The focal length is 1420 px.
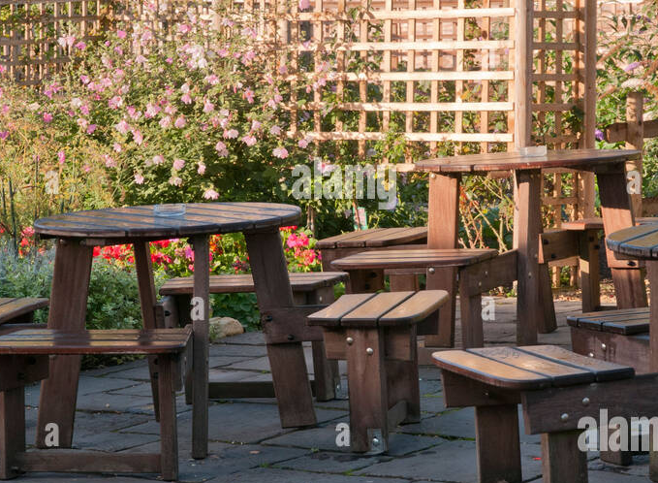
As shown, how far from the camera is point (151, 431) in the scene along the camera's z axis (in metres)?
4.97

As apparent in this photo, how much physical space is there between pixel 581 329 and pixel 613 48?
18.5 feet

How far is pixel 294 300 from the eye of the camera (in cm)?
554

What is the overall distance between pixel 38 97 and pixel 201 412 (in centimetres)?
573

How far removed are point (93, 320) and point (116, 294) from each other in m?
0.18

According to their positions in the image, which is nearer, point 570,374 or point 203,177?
point 570,374

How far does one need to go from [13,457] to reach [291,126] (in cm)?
479

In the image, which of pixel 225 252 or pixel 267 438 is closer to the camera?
pixel 267 438

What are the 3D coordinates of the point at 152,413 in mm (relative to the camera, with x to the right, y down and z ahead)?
(-647, 631, 5220)

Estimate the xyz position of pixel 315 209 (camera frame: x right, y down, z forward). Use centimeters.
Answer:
(-8, -19, 852)

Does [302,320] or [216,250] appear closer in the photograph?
[302,320]

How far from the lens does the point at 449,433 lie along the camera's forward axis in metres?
4.83

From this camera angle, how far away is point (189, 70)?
892 centimetres

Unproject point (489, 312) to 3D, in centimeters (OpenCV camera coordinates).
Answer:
(81, 36, 717)

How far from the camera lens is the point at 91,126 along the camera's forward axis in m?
9.16

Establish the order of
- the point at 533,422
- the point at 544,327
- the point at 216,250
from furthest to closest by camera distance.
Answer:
the point at 216,250
the point at 544,327
the point at 533,422

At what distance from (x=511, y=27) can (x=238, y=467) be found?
5000mm

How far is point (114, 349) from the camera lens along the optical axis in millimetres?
4182

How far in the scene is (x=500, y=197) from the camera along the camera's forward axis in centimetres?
839

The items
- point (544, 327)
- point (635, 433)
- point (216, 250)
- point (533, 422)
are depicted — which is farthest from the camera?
point (216, 250)

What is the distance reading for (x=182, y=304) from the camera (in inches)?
215

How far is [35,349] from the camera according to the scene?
4.19 metres

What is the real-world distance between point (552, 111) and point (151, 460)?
4376mm
